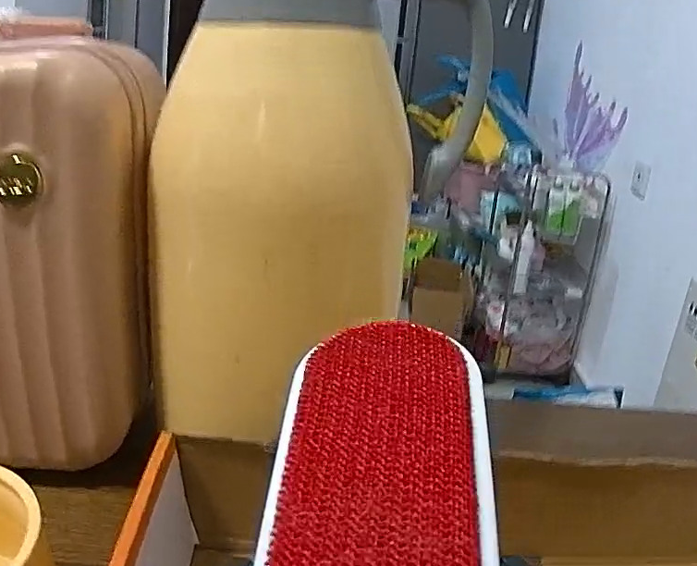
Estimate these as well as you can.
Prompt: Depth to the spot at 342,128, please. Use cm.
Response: 31.7 cm

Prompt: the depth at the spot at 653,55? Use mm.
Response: 1643 mm

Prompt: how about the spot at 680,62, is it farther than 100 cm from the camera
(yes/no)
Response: yes

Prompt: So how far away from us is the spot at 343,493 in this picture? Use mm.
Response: 145 mm

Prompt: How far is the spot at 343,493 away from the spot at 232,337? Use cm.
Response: 19.9 cm

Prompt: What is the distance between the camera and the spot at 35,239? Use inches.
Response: 12.0 in

